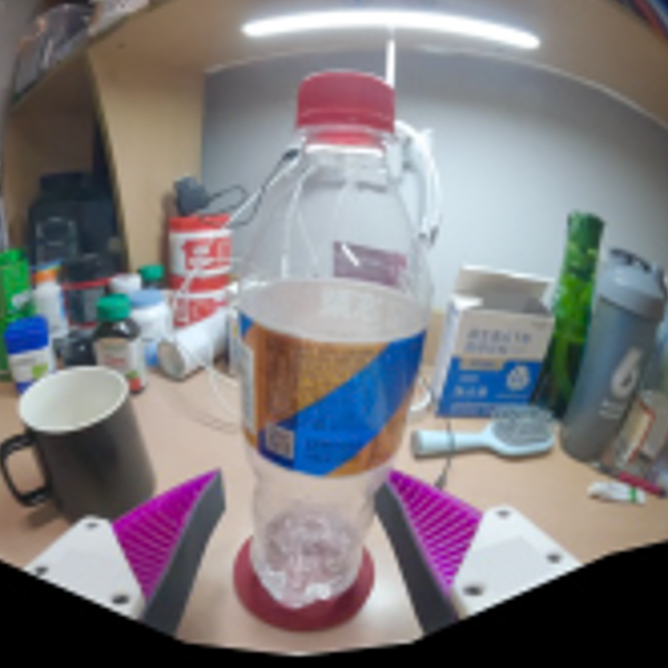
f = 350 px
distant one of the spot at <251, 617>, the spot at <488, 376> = spot at <488, 376>
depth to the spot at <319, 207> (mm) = 88
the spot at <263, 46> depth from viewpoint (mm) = 415
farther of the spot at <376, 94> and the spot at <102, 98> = spot at <102, 98>
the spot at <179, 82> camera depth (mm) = 436
